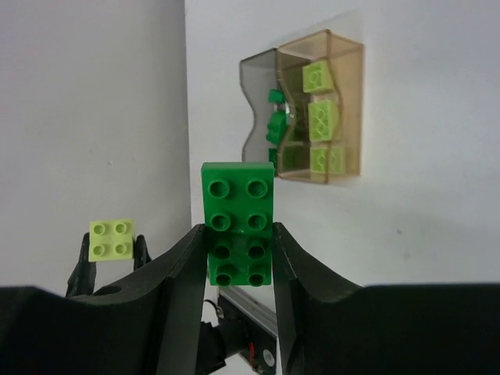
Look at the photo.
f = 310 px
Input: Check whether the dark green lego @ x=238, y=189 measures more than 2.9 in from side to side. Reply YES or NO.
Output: NO
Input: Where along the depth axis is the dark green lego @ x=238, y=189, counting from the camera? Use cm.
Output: 13.5
